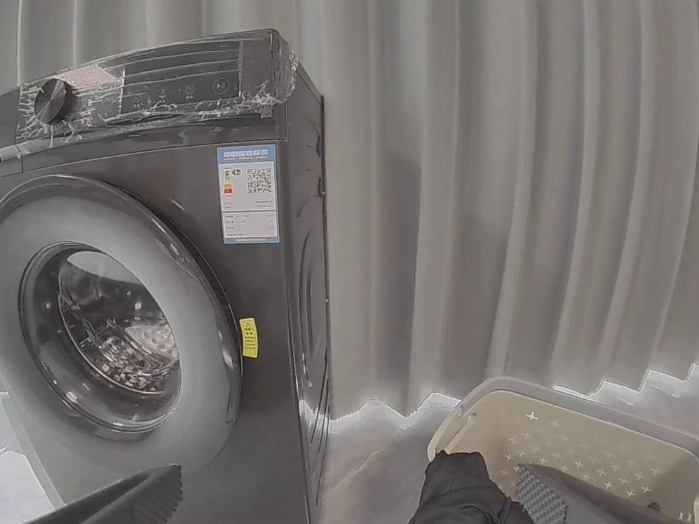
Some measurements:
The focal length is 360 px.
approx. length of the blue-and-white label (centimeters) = 11
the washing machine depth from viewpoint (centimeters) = 40
